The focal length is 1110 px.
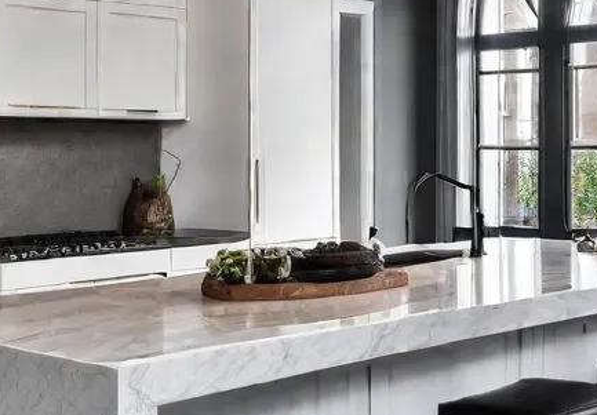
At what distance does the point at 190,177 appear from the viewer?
5904 millimetres

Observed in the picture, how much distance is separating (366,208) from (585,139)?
1.45 m

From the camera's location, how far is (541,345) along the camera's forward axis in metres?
3.71

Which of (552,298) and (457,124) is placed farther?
(457,124)

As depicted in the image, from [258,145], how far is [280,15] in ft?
2.45

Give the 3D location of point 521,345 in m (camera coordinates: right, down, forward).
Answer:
(0.73, 0.45, 3.64)

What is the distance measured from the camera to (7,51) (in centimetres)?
490

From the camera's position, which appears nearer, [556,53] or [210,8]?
[210,8]

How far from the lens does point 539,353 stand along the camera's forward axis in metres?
3.71

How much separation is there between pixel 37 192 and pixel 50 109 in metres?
0.55

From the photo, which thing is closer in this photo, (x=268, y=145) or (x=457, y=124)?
(x=268, y=145)

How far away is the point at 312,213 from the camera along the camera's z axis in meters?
6.25

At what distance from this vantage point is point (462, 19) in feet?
23.8

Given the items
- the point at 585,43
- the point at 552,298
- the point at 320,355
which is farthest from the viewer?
the point at 585,43

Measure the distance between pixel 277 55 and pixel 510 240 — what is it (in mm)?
2014

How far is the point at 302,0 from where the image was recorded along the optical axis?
6214 mm

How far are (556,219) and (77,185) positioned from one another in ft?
9.83

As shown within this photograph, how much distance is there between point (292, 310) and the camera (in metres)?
2.74

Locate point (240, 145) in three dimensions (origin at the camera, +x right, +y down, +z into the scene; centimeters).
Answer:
(-31, -33, 593)

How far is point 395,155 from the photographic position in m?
7.33

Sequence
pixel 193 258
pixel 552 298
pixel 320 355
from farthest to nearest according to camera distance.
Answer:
1. pixel 193 258
2. pixel 552 298
3. pixel 320 355

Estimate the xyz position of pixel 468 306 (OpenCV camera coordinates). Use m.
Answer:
(0.42, 0.25, 2.79)

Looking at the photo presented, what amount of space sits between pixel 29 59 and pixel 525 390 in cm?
288
